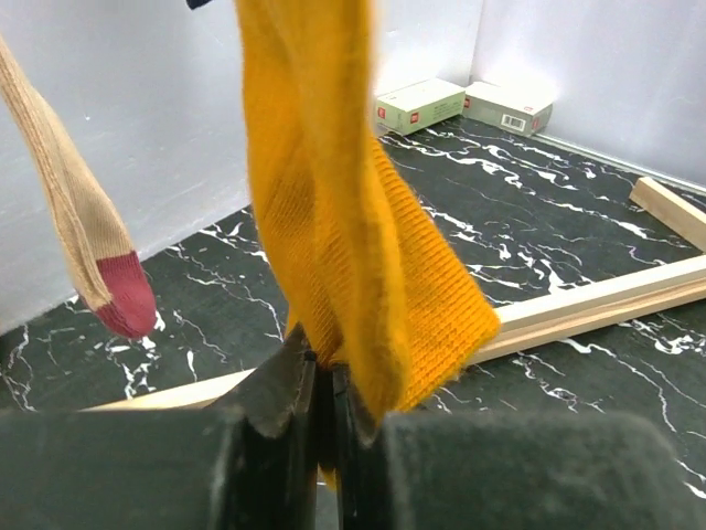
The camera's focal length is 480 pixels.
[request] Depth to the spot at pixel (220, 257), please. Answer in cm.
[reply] By my estimate, the spot at pixel (220, 257) is 41.7 centimeters from the camera.
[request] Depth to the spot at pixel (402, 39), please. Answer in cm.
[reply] By my estimate, the spot at pixel (402, 39) is 59.5 centimeters from the camera.
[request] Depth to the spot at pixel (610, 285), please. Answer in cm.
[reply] By my estimate, the spot at pixel (610, 285) is 33.2 centimeters from the camera.
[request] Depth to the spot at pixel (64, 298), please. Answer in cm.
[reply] By my estimate, the spot at pixel (64, 298) is 37.2 centimeters from the camera.
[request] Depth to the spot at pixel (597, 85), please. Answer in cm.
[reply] By my estimate, the spot at pixel (597, 85) is 60.3 centimeters from the camera.
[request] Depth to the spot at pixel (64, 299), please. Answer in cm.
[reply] By my estimate, the spot at pixel (64, 299) is 37.2 centimeters from the camera.
